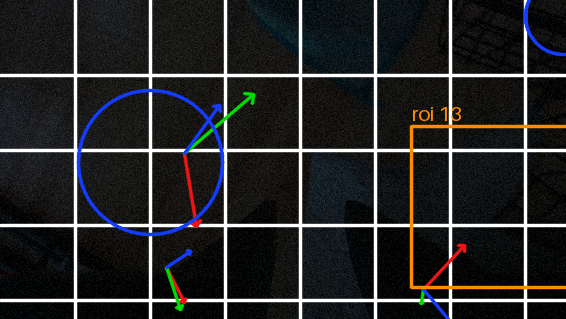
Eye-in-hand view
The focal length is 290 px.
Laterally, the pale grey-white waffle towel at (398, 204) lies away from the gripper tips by 41 millimeters to the right.
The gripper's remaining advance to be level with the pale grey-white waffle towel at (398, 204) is 19 millimeters.
